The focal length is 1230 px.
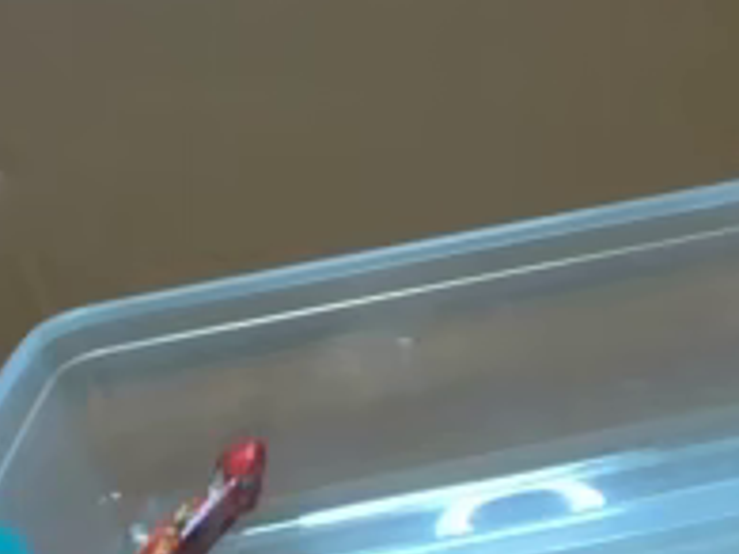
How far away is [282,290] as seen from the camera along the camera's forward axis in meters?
0.44

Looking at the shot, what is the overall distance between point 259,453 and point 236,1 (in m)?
0.24

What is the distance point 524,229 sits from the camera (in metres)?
0.44

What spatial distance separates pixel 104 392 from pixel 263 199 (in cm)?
19.5

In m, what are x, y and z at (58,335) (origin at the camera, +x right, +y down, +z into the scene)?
(-0.105, 0.020, 0.429)

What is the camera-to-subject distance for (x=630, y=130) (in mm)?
608

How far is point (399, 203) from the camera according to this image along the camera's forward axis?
61.8 cm

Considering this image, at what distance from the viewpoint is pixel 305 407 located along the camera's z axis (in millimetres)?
456

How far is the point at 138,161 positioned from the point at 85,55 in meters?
0.06

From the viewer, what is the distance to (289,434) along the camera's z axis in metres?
0.46

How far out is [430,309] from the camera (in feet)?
1.46

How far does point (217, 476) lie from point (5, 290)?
0.824 ft

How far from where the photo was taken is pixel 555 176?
61.5 centimetres

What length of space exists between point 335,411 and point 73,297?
0.736ft

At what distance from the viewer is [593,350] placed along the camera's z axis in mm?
452

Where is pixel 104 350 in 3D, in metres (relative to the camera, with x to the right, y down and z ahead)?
(-0.091, 0.026, 0.437)

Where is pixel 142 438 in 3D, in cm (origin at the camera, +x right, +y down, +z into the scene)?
(-8.2, 5.9, 45.4)
